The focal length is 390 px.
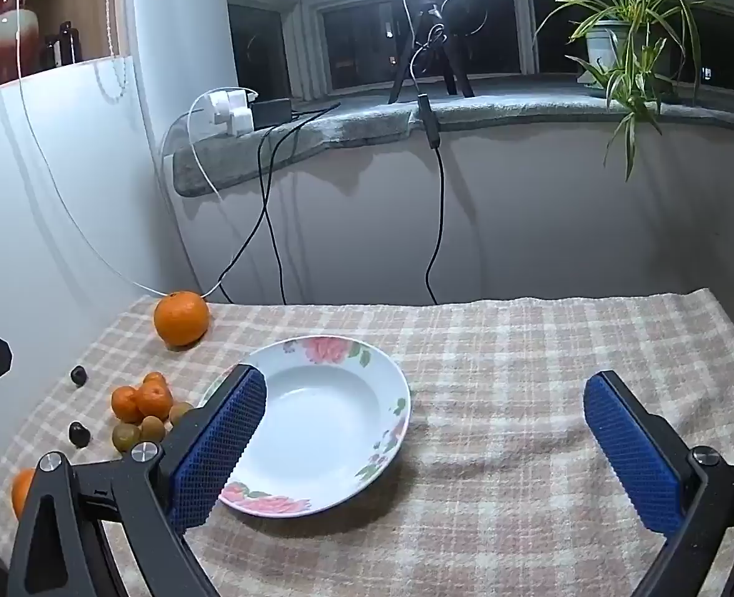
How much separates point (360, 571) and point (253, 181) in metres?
0.534

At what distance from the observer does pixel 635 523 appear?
16.8 cm

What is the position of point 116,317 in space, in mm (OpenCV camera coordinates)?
(-404, 40, 524)

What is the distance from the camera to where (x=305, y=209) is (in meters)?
0.569

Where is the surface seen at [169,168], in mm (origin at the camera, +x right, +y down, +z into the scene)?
(-356, -216, 588)

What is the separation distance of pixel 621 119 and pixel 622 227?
15.5cm

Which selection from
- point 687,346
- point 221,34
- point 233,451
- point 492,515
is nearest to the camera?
point 233,451

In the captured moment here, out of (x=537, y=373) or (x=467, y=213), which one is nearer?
(x=537, y=373)

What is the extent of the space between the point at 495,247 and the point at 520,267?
0.168ft

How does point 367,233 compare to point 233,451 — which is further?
point 367,233

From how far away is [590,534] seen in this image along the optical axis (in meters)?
0.175

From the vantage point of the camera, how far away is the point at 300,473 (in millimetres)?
265

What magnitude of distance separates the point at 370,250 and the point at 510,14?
0.951 meters

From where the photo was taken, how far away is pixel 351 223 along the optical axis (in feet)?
1.842

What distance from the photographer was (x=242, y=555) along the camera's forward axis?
211 mm

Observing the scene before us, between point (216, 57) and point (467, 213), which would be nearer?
point (467, 213)

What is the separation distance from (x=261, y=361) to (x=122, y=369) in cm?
23.0

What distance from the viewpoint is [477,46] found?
0.989 meters

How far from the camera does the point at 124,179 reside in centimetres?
53.2

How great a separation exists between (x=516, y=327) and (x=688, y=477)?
12.51 inches

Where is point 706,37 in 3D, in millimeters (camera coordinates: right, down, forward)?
(1109, -860, 671)

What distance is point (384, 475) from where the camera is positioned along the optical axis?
256 mm

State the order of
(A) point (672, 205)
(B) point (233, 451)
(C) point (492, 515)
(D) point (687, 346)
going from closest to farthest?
(B) point (233, 451)
(C) point (492, 515)
(D) point (687, 346)
(A) point (672, 205)
